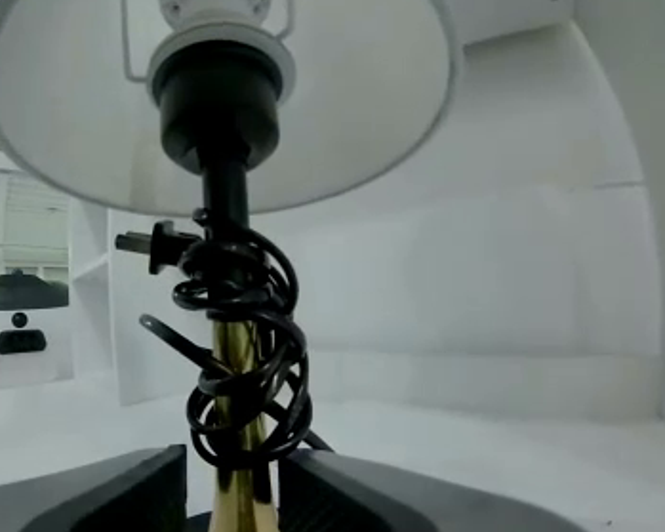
Estimate the distance that separates the surface at (221, 372) and the surface at (368, 273). Approximately 366 millimetres.
depth of the table lamp at (225, 214) 101 millimetres from the camera.
Between the surface at (345, 296) and the surface at (458, 319), which is nearer the lens? Should be the surface at (458, 319).
